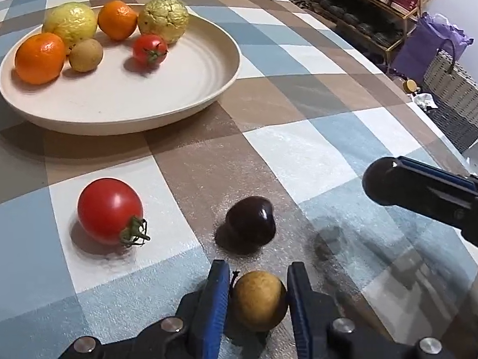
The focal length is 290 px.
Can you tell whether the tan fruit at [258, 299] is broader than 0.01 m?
Yes
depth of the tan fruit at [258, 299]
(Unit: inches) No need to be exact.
I'd estimate 5 in.
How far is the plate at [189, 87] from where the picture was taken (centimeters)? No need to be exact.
Somewhere near 24 cm.
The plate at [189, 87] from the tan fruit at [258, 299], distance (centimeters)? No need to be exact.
About 19 cm, straight-line.
